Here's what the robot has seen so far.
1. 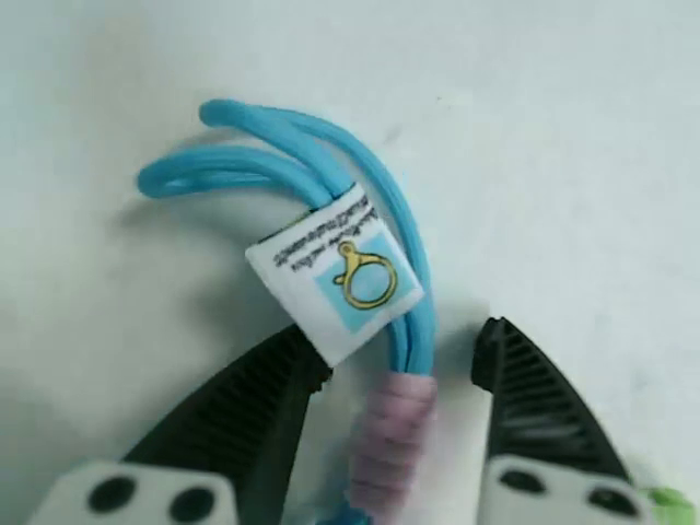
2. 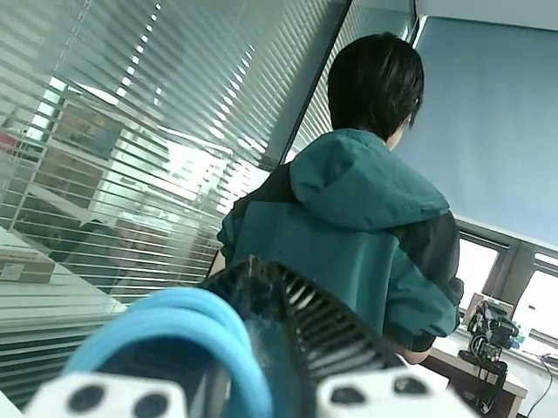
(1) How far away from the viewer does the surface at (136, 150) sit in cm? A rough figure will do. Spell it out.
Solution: Ninety centimetres
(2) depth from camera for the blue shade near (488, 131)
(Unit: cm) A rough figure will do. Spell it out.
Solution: Two hundred six centimetres
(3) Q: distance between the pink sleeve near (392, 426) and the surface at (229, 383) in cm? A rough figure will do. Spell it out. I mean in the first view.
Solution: Five centimetres
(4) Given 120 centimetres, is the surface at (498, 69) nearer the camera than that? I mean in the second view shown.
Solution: Nope
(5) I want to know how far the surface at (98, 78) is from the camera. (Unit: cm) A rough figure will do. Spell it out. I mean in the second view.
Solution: Seventy-eight centimetres
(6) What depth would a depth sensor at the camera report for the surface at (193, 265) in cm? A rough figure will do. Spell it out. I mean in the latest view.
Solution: One hundred nineteen centimetres
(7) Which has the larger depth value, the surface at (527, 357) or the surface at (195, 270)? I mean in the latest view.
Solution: The surface at (527, 357)
